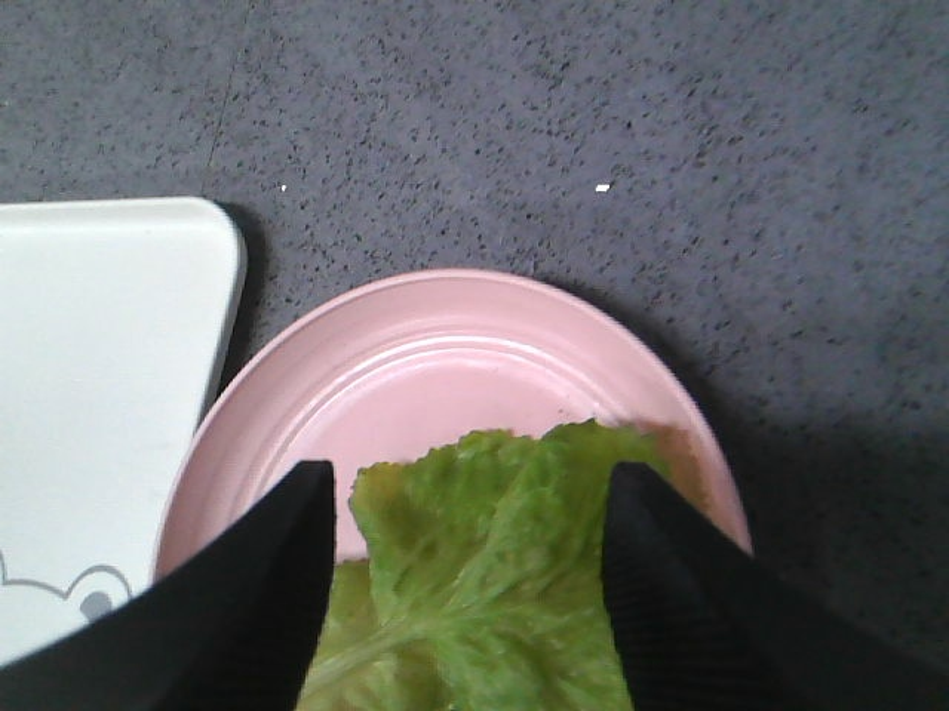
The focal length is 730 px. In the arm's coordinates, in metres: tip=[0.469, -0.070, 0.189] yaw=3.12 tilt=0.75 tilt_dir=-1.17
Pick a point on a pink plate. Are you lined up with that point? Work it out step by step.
Pink plate: pixel (412, 362)
Going straight down, the gripper lands at: (593, 538)
Offset right in the picture ≈ -0.067 m
Offset up in the picture ≈ 0.063 m
Picture right, in the arm's axes = (cos(yaw), sin(yaw)) = (cos(3.12), sin(3.12)) = (-1.000, 0.022)
Picture up, in the arm's axes = (-sin(yaw), cos(yaw)) = (-0.022, -1.000)
Move = offset right * picture right + offset up * picture up = -0.067 * (-1.000, 0.022) + 0.063 * (-0.022, -1.000) = (0.066, -0.064) m
New position = tip + move = (0.469, -0.070) + (0.066, -0.064) = (0.535, -0.134) m
Distance to move = sqrt(0.066^2 + (-0.064)^2) = 0.092 m
Lined up (within 0.02 m)? 0.092 >= 0.02, so no
